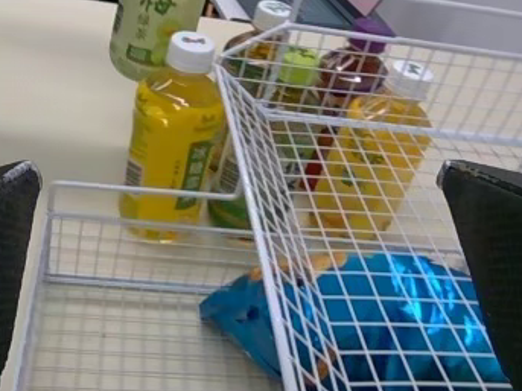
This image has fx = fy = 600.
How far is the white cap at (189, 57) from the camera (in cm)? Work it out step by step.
Real span ≈ 2.8 cm
Opposite edges: (187, 71), (195, 32)
Span in the image = √((195 − 187)² + (71 − 32)²) = 40 px
Distance = focal length × real span ÷ span in the image = 600 × 2.8 ÷ 40 = 42.0 cm
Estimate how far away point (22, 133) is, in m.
0.550
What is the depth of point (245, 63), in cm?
34.8
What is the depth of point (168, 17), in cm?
45.2
